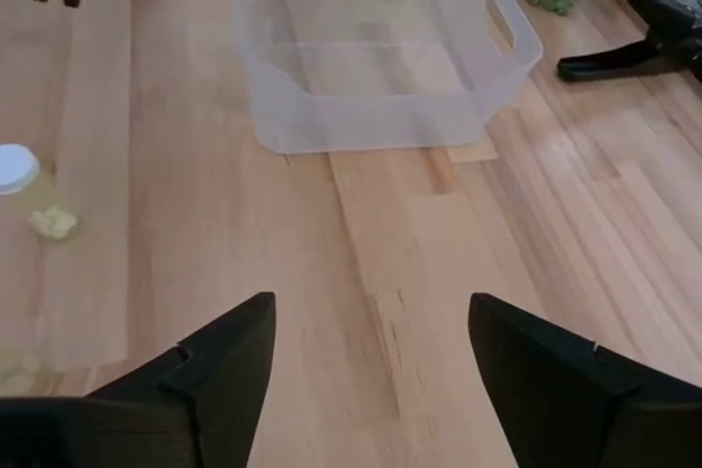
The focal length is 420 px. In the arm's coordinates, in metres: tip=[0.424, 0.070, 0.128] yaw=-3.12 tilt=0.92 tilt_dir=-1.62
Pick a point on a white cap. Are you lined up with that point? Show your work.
White cap: pixel (7, 167)
Where the gripper would land if lowered vertically: (335, 406)
Offset right in the picture ≈ -0.170 m
Offset up in the picture ≈ 0.098 m
Picture right, in the arm's axes = (cos(yaw), sin(yaw)) = (cos(-3.12), sin(-3.12)) = (-1.000, -0.022)
Picture up, in the arm's axes = (-sin(yaw), cos(yaw)) = (0.022, -1.000)
Move = offset right × picture right + offset up × picture up = -0.170 × (-1.000, -0.022) + 0.098 × (0.022, -1.000) = (0.172, -0.094) m
Goal = tip + move = (0.424, 0.070) + (0.172, -0.094) = (0.596, -0.024) m
Length of the move = √(0.172² + (-0.094)²) = 0.196 m
Lined up (within 0.02 m)? 0.196 ≥ 0.02, so no
